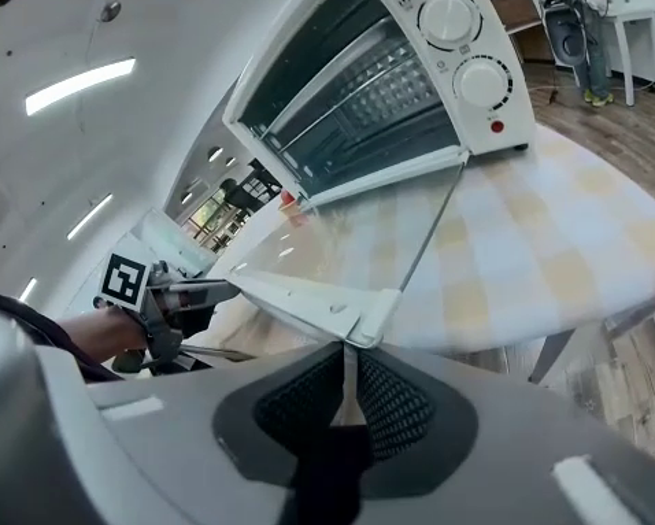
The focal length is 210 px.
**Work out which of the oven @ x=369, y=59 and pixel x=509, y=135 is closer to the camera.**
Pixel x=509, y=135

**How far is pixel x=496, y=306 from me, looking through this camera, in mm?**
106 millimetres

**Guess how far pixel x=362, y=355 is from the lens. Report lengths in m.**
0.097 metres

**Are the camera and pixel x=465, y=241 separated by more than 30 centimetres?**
No

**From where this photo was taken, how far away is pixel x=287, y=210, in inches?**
19.6 inches

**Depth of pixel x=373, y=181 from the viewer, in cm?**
28.2 centimetres

